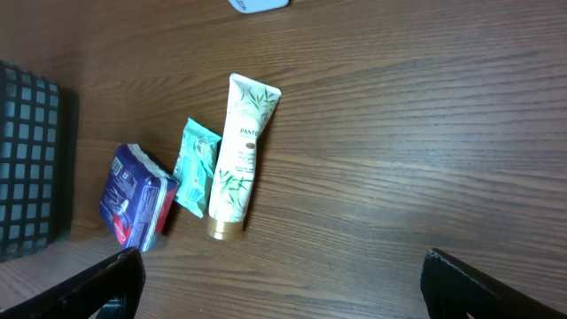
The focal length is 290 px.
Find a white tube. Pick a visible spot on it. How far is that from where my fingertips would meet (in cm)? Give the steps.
Where the fingertips would meet: at (280, 263), depth ~ 9.5 cm
White tube: at (252, 97), depth ~ 36.7 cm
Forward = object depth - fingertip depth = 36.7 - 9.5 = 27.2 cm
Right of the fingertips ~ -3.5 cm
Down from the fingertips ~ -11.3 cm
Straight-line distance = sqrt(forward**2 + right**2 + down**2) = sqrt(27.2**2 + (-3.5)**2 + (-11.3)**2) = 29.7 cm
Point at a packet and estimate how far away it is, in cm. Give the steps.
Location: (193, 171)
Edge pixels: (186, 207), (204, 127)
Apparent size = sqrt((204 - 186)**2 + (207 - 127)**2) = 82 px
Physical size ~ 12.4 cm
Distance from the camera = focal length * physical size / apparent size = 290 * 12.4 / 82 = 43.9 cm
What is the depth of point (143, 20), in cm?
55.0
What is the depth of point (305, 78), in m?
0.39
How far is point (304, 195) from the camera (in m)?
0.37
